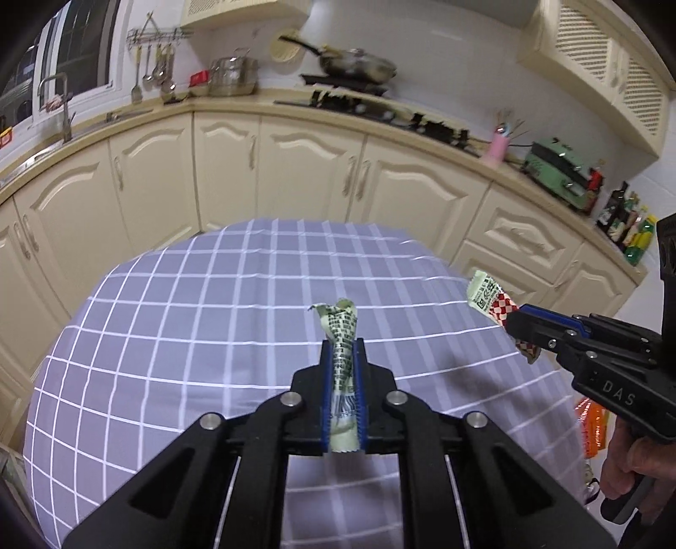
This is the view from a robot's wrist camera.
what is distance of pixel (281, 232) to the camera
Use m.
0.313 m
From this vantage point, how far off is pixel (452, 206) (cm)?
74.5 cm
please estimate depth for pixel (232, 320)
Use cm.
21.0 cm
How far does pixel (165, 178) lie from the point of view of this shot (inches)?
35.5 in
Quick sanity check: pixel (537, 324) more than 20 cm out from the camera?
no
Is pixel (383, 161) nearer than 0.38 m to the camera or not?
no
